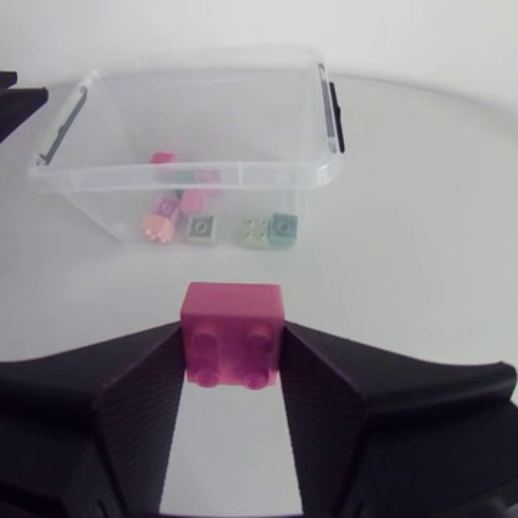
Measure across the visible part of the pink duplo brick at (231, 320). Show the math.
Real size ≈ 3.3 cm
Opposite edges: (228, 385), (234, 284)
Size in the image = √((234 - 228)² + (385 - 284)²) = 101 px
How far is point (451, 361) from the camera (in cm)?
29.3
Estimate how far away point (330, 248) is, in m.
0.38
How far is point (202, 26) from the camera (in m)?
0.52
